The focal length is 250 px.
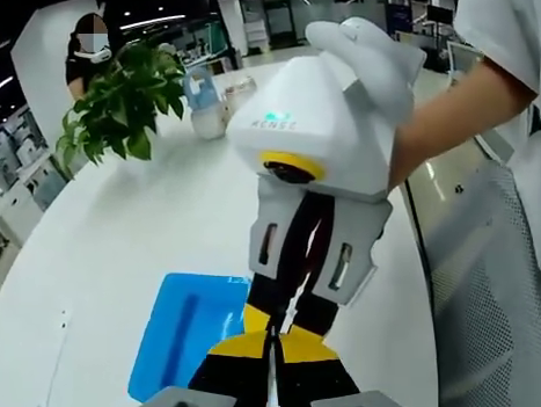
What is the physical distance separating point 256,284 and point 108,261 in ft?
1.322

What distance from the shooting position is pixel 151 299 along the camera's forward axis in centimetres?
32.3

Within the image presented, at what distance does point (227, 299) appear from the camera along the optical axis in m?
0.292

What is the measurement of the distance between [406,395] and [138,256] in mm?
458

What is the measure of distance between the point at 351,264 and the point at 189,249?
1.031ft

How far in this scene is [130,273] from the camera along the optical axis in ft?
1.206

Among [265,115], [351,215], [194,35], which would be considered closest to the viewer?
[265,115]

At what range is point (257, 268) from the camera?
15.4 cm

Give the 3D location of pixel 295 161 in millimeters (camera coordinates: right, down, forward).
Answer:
(10, -16, 92)

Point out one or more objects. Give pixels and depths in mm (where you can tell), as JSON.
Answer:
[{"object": "green plant", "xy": [122, 104], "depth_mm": 413}, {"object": "person", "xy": [89, 52]}]

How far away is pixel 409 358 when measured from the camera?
7.71 inches

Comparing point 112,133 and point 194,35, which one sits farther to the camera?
point 194,35

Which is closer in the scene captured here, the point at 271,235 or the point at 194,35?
the point at 271,235

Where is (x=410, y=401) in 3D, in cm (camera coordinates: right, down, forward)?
(14.6, 20.5, 15.9)

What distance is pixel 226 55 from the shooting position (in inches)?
65.19

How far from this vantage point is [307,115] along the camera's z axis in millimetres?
85

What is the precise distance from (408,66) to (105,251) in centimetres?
55.1

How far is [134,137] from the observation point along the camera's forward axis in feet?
1.605
